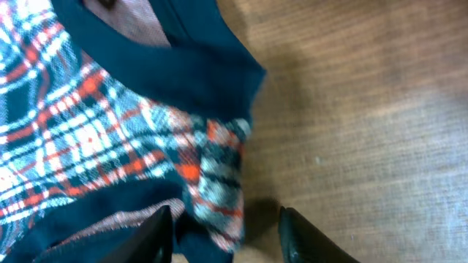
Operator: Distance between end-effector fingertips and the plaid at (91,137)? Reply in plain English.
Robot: That's about 7.3 centimeters.
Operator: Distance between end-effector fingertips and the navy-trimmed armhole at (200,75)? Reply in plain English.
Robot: That's about 5.6 centimeters.
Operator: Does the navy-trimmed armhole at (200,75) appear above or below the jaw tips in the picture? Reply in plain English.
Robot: The navy-trimmed armhole at (200,75) appears above the jaw tips in the picture.
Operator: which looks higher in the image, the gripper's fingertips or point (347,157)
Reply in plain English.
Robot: Point (347,157) is higher in the image.
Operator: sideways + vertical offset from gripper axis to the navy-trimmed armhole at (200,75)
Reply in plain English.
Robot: You'd move 1.1 centimeters left and 5.4 centimeters up.
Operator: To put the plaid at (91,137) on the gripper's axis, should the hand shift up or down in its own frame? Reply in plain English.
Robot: It's up.
